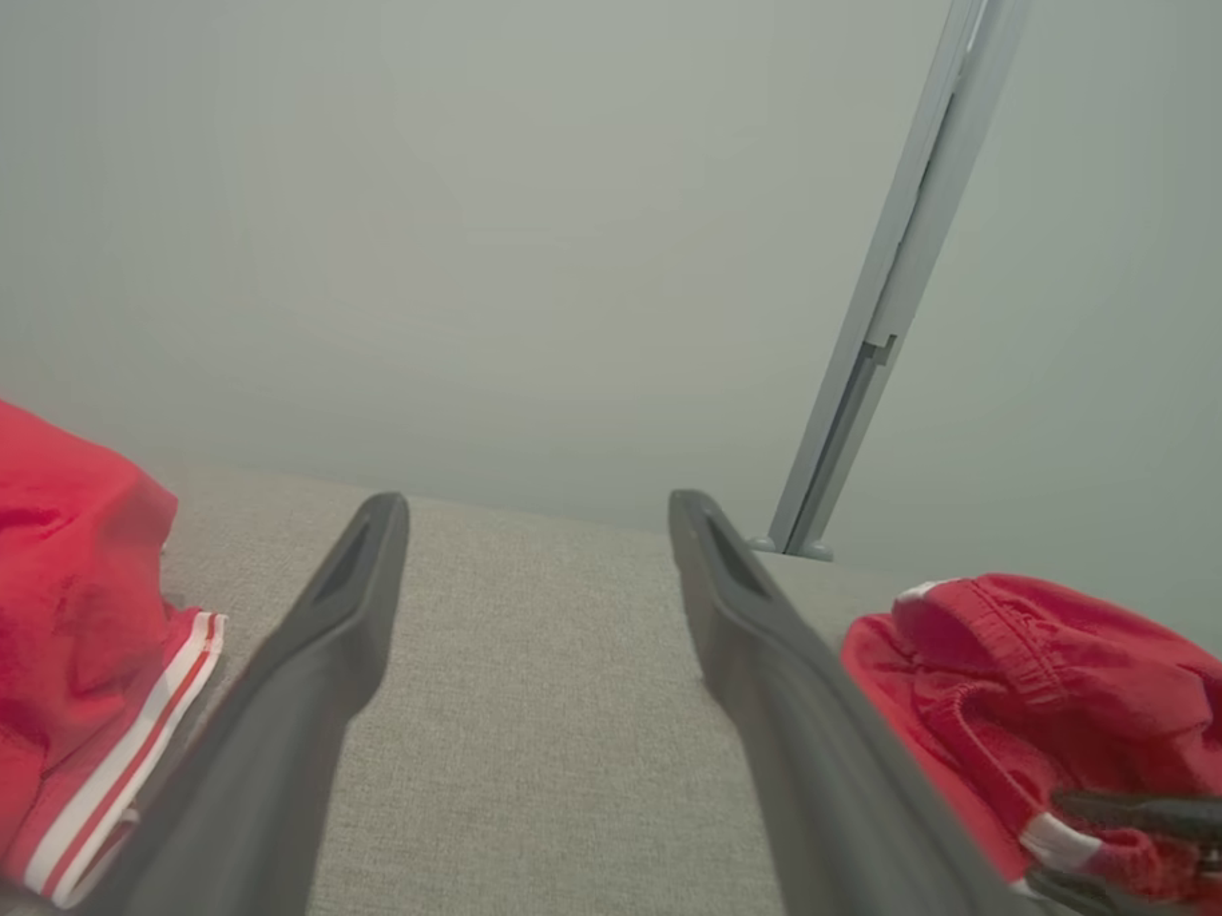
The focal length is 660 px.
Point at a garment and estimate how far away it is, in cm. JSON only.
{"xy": [1031, 677], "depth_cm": 26.1}
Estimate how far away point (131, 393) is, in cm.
70.7
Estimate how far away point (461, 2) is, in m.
0.59
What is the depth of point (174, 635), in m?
0.26
